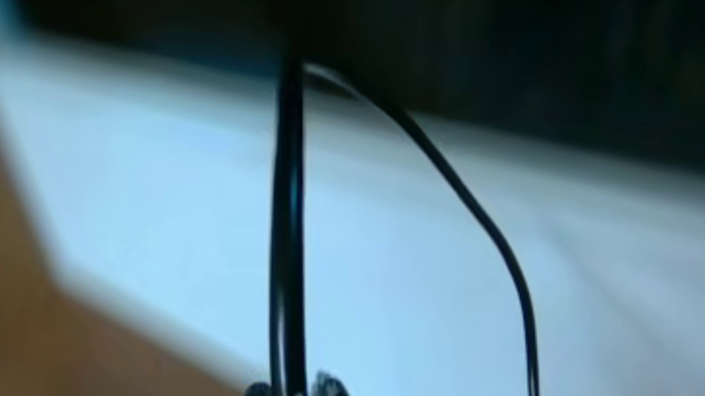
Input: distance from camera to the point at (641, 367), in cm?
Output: 45.9 centimeters or so.
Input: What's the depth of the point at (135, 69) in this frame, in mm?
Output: It's about 681 millimeters away.
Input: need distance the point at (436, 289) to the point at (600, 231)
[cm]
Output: Around 15.2 centimeters.
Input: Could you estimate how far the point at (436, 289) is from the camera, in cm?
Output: The depth is 53.6 centimeters.
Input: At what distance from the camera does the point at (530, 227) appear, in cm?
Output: About 45.1 centimeters.
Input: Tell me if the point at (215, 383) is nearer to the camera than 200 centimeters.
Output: Yes
